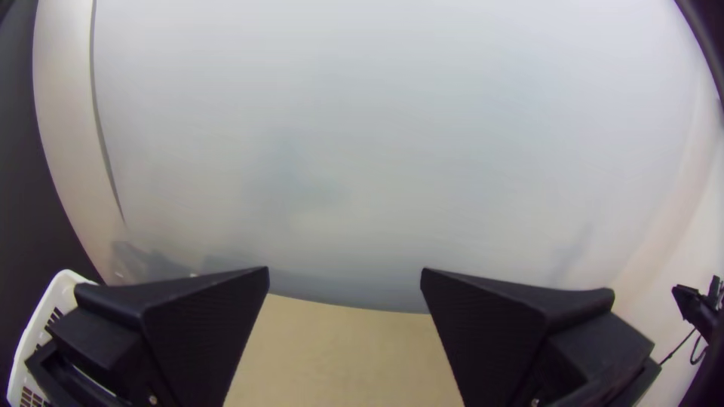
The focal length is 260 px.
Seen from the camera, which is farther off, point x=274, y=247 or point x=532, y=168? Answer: Point x=274, y=247 is the more distant one.
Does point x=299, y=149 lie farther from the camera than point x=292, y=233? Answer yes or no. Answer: no
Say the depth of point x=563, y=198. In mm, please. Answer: It's about 434 millimetres away.
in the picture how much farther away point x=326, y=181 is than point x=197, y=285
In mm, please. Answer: It's 394 millimetres farther away.
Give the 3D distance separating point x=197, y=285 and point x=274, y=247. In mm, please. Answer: They're about 510 millimetres apart.
